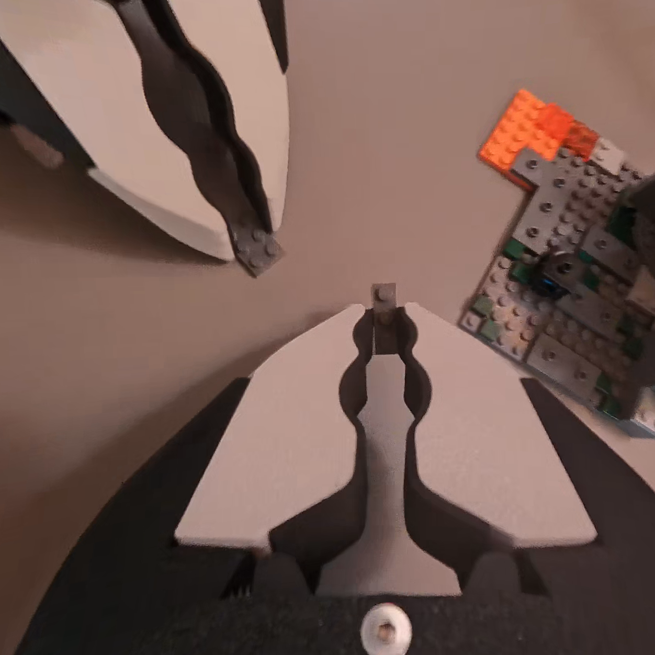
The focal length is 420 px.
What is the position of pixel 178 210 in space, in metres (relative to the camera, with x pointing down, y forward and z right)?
(-0.038, 0.146, -0.046)

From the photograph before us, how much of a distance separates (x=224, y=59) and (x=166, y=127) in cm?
6.7

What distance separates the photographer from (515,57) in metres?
0.214

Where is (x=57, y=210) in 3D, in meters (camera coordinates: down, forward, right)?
(-0.045, 0.179, -0.100)

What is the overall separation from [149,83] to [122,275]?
87 mm

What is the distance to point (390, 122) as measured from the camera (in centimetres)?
19.9

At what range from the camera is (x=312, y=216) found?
186mm

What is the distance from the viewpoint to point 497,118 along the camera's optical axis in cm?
20.4

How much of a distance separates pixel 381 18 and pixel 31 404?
0.751ft

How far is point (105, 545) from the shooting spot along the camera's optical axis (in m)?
0.067

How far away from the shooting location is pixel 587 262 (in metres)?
0.183

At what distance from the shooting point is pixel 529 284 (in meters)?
0.178

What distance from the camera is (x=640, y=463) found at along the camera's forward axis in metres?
0.167

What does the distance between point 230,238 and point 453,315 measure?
3.87 inches

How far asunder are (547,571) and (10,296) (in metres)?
0.189

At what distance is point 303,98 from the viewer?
199mm

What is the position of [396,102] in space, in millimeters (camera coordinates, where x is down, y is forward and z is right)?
(-108, 202, 35)
